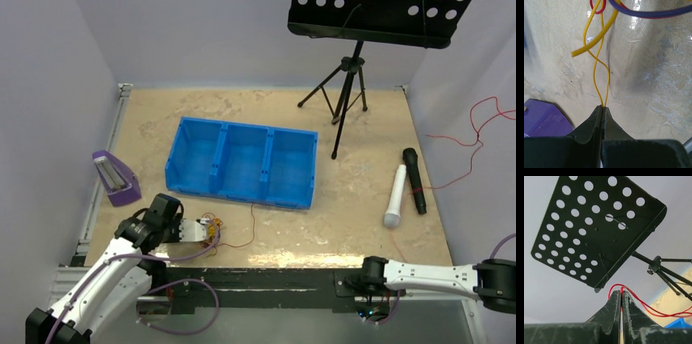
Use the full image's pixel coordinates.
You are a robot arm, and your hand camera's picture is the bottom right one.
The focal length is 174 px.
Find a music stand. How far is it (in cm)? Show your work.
Location: (598, 223)
Edges: (550, 200), (637, 247)
Apparent size = sqrt((637 - 550)^2 + (247 - 200)^2) = 99 px
True size ≈ 26.9 cm
Distance from the camera = focal length * true size / apparent size = 174 * 26.9 / 99 = 47.3 cm
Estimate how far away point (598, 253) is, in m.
0.57
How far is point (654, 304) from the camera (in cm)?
103.1
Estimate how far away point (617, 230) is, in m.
0.51
